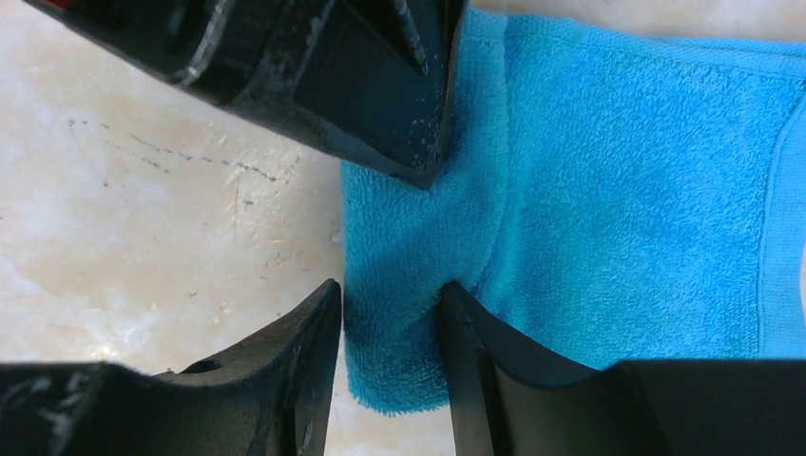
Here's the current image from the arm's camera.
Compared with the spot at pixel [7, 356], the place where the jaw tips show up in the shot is higher.
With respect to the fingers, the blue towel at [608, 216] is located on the right.
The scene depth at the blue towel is 6 inches.
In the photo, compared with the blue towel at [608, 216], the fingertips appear lower.
